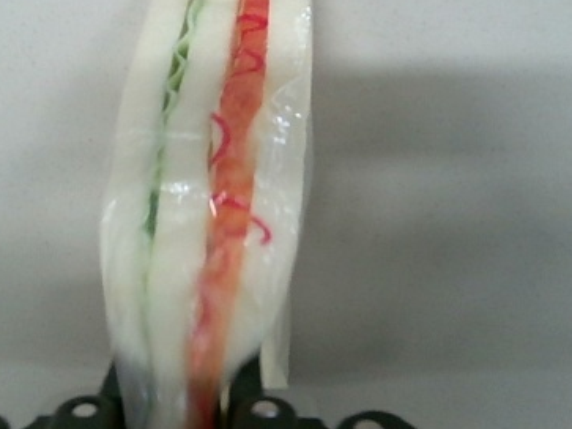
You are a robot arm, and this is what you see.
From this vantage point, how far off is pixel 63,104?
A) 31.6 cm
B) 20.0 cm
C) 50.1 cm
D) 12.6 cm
B
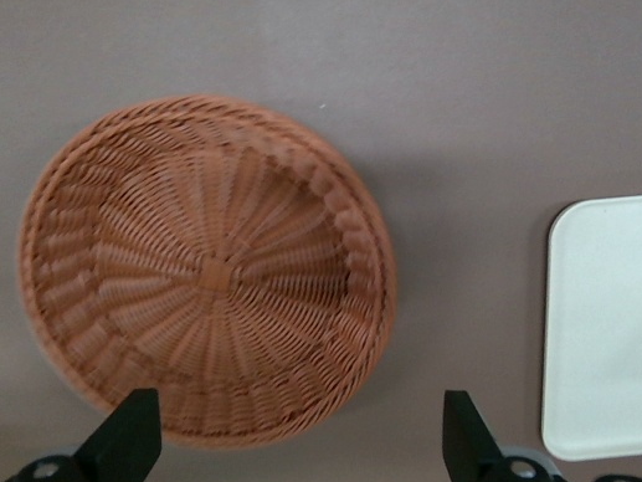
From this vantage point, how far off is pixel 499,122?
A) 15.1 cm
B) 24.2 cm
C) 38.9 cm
C
